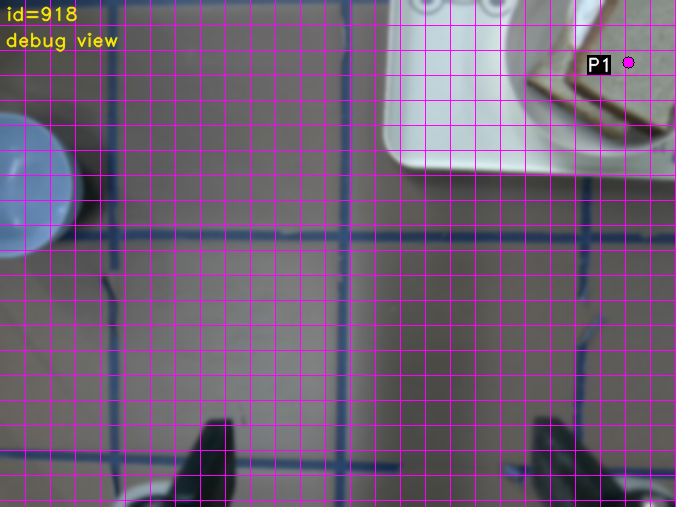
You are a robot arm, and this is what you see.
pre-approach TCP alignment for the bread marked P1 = right: 24.4 cm; up: 19.8 cm
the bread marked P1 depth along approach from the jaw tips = 30.4 cm
